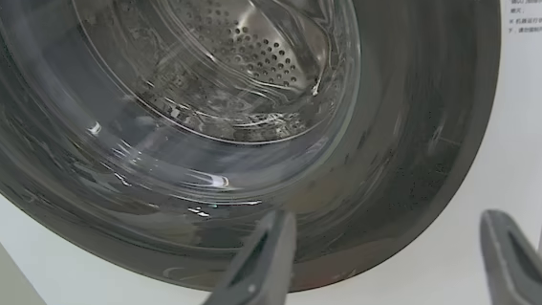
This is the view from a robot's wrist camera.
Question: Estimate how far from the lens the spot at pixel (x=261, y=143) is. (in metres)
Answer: It's about 0.493 m away.

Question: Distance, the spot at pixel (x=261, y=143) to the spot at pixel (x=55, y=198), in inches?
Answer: Approximately 8.1 in.

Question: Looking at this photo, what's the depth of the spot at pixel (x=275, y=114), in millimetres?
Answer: 484 mm from the camera.

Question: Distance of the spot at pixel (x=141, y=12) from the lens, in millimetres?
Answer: Depth: 472 mm.

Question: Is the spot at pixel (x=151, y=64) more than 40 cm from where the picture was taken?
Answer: yep

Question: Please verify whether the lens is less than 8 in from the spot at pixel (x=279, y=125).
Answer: nope

